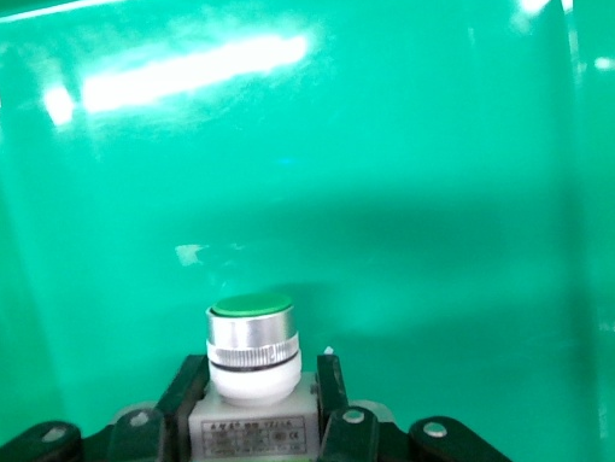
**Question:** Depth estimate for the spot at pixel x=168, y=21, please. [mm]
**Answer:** 163 mm

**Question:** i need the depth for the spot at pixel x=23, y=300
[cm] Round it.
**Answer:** 18 cm

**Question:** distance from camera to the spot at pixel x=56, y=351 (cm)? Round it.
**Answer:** 18 cm

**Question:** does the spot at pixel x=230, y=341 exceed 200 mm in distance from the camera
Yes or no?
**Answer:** no

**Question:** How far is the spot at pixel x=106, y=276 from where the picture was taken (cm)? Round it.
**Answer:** 18 cm

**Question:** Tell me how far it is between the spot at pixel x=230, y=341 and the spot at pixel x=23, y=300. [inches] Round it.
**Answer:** 4 in

